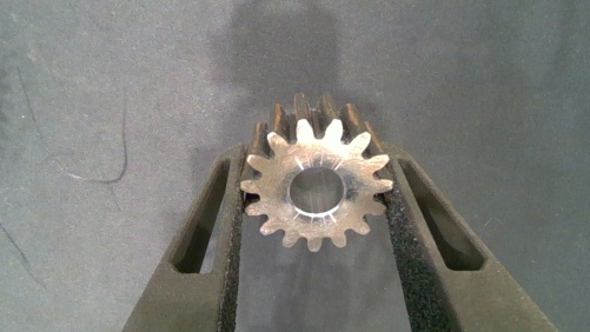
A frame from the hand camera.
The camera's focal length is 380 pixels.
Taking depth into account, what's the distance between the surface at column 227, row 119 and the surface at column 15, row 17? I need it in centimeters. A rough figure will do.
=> 11
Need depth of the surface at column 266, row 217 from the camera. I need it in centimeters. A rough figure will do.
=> 11
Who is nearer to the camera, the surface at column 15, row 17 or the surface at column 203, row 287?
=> surface at column 203, row 287
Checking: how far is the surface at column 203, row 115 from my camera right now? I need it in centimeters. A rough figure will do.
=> 19
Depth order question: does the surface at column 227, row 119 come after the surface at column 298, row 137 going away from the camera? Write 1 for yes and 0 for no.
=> 1
